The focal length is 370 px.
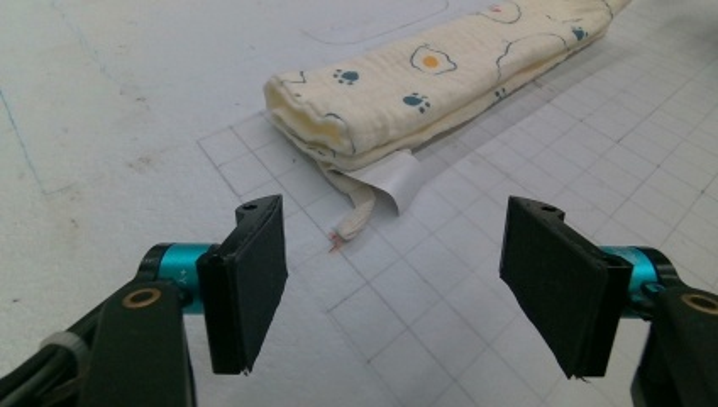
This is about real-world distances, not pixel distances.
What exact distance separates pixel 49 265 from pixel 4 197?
1.95 inches

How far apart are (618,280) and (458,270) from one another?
9.3 centimetres

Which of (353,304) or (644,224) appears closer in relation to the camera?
(353,304)

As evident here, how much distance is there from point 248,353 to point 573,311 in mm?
66

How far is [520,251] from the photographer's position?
9.4cm

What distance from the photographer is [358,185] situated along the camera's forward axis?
0.594 ft

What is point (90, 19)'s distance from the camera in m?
0.271

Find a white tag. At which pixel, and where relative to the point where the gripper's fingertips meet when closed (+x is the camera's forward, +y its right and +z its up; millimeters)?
(397, 180), offset (61, 8, 18)

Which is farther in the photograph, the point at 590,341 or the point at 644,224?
the point at 644,224

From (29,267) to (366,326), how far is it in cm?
13.6

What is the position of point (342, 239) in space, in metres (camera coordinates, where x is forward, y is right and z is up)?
(0.164, -0.007, -0.016)

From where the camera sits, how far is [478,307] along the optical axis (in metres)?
0.149

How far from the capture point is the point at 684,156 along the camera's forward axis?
0.218 m

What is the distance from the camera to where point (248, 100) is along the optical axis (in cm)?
22.1

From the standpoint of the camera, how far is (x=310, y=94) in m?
0.186

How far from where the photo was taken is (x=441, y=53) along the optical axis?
0.229 metres

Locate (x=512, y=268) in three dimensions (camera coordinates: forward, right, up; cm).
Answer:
(9.8, 4.1, -1.7)

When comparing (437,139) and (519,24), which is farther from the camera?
(519,24)
